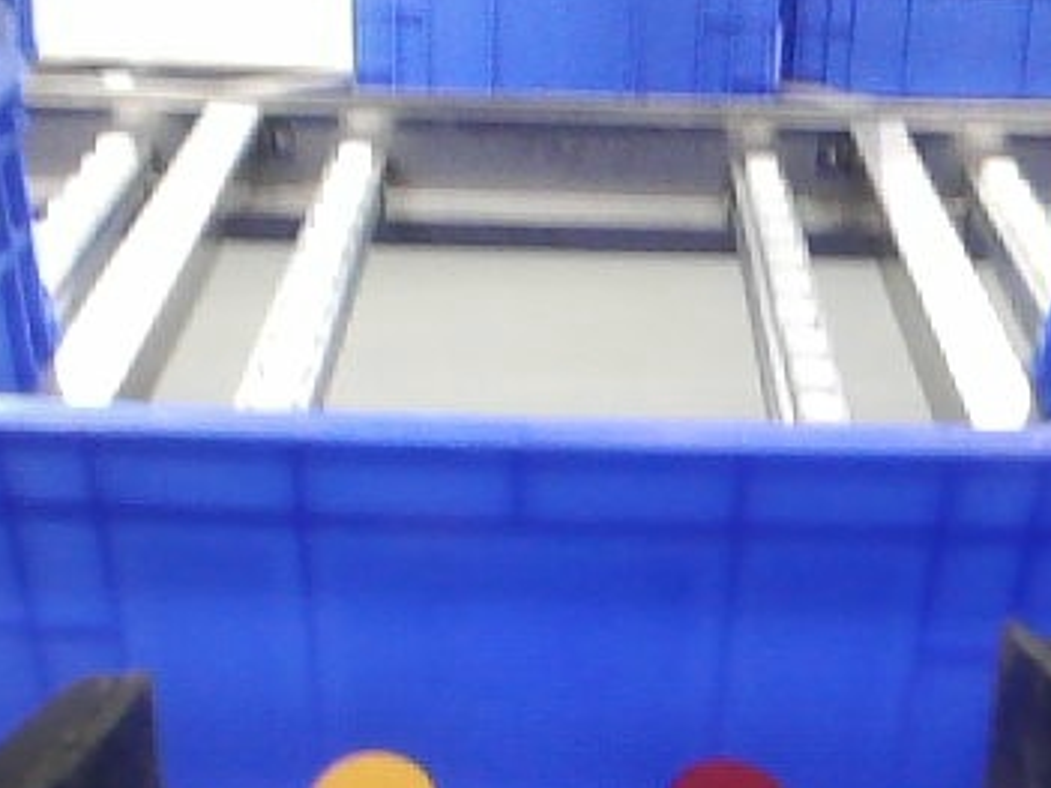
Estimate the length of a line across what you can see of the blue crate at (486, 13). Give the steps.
Real span ≈ 42.1 cm
Edges: (355, 8), (777, 21)
Span in the image = √((777 - 355)² + (21 - 8)²) = 422 px
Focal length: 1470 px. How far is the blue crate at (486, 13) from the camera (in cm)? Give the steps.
Depth = focal length · real span / span in the image = 1470 · 42.1 / 422 = 146.7 cm
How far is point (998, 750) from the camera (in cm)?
11.4
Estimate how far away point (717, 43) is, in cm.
147.9
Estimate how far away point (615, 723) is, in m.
0.512
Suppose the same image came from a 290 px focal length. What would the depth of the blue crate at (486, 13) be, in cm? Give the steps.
Depth = focal length · real span / span in the image = 290 · 42.1 / 422 = 28.9 cm
